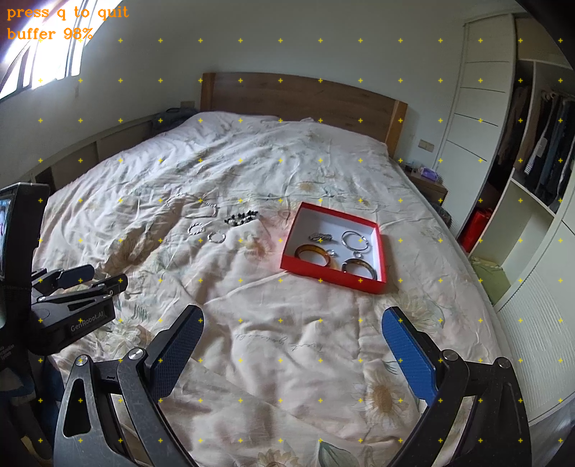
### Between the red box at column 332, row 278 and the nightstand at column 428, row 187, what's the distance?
around 67.2 in

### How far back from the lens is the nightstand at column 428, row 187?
around 63.0 in

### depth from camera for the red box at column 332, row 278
around 16.0 in

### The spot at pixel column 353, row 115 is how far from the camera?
around 64.3 in

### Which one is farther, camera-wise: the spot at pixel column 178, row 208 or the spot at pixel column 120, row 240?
the spot at pixel column 178, row 208

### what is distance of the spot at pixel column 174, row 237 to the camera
around 17.7 in

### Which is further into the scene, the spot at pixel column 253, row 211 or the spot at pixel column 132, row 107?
the spot at pixel column 132, row 107

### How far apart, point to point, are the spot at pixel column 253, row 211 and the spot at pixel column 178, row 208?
around 7.9 in

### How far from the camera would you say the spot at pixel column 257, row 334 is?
around 12.3 in

